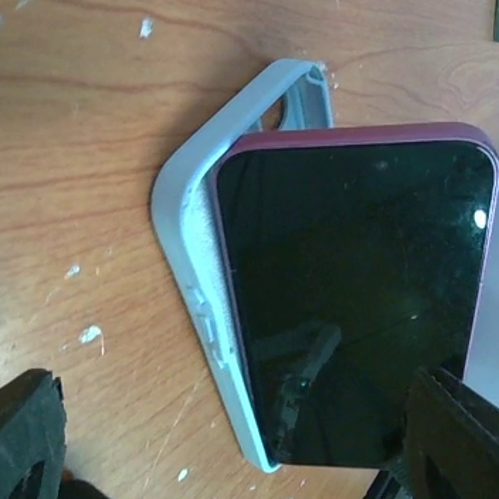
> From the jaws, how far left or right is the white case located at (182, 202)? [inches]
Left by 0.5 in.
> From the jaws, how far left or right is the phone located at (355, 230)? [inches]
Right by 1.2 in.
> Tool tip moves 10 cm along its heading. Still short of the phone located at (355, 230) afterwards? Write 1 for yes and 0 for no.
0
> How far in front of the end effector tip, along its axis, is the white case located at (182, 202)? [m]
0.048 m.
